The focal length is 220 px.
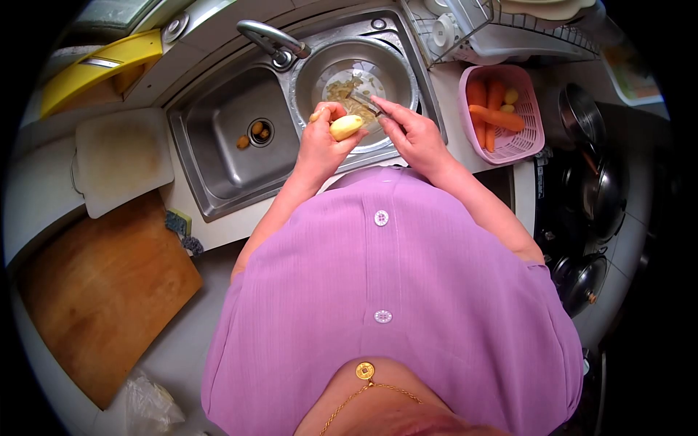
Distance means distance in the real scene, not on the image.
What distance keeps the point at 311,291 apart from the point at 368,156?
0.438m

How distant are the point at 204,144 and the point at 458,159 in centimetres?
79.4

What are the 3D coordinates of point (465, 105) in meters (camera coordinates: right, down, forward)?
(0.256, -0.269, 0.371)

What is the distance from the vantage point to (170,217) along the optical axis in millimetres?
595

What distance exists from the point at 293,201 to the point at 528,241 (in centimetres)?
36.5

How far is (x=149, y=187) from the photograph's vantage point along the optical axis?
1.648ft

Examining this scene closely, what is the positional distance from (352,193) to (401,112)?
0.464ft

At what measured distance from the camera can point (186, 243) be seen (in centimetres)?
59.6

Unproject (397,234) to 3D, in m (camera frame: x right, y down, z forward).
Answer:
(0.049, 0.004, 0.203)

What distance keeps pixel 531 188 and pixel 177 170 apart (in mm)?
1136

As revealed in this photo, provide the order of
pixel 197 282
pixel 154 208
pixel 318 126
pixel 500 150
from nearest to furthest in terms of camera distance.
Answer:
pixel 318 126, pixel 500 150, pixel 154 208, pixel 197 282

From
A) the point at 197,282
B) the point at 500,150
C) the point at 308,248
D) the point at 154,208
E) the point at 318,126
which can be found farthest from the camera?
the point at 197,282

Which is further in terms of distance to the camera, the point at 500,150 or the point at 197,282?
the point at 197,282

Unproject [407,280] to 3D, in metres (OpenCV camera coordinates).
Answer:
(0.054, 0.044, 0.187)

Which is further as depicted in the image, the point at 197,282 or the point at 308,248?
the point at 197,282

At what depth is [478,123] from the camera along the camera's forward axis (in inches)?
16.50

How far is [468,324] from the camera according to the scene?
14.8 centimetres

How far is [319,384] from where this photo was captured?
0.469 feet

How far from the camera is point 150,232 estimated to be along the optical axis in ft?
1.747

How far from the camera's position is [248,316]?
0.183 meters

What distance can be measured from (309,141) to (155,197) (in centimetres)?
68.2

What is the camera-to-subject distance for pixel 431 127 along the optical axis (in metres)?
0.264

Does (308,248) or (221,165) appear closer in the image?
(308,248)
